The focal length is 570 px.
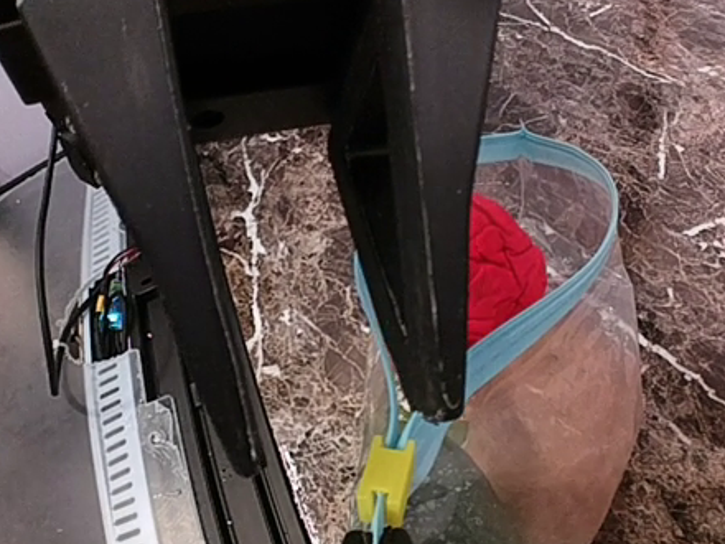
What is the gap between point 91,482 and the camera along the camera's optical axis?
33.0 centimetres

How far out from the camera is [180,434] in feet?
1.11

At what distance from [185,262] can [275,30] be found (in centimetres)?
5.7

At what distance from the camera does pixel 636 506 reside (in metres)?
0.25

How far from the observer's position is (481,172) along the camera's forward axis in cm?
41.8

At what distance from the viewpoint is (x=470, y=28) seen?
80 mm

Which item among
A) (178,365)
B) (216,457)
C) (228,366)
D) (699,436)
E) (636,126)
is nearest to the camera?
(228,366)

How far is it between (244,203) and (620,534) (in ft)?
1.21

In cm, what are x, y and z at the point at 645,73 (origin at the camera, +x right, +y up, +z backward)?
(25.7, 18.1, -44.9)

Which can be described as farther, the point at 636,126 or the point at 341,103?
the point at 636,126

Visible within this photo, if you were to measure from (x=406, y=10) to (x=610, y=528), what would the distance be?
26.5 centimetres

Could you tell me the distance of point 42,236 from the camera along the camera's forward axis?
20.00 inches

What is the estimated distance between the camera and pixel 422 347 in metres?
0.09

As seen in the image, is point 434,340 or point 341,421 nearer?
point 434,340

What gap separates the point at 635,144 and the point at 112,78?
0.42m

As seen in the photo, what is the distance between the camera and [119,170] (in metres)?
0.07

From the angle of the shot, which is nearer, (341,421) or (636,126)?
(341,421)

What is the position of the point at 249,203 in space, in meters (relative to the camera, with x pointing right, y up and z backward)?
(-0.094, 0.057, -0.462)

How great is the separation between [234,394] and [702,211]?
37.5cm

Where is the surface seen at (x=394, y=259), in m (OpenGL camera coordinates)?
(0.006, 0.002, -0.102)

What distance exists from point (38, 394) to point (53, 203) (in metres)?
0.25

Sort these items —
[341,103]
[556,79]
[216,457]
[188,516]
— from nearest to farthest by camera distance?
[341,103], [188,516], [216,457], [556,79]

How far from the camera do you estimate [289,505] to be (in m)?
0.30
